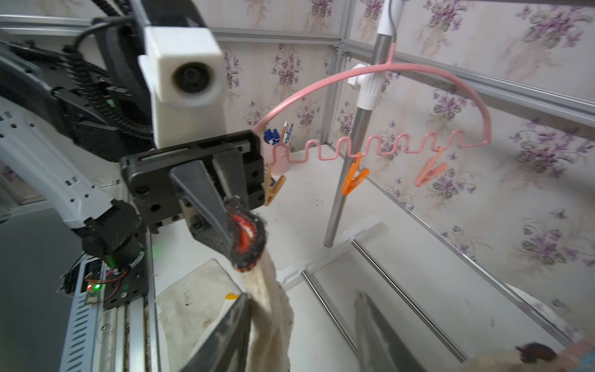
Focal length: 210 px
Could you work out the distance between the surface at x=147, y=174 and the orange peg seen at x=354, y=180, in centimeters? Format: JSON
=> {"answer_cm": 29.9}
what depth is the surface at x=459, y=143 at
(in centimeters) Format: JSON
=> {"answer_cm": 58.0}
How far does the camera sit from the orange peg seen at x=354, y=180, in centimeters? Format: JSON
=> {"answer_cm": 36.5}
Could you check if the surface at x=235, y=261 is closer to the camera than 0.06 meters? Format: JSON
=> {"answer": false}
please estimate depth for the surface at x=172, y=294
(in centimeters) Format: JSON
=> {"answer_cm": 41.6}
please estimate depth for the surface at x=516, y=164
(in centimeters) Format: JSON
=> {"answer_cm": 49.7}
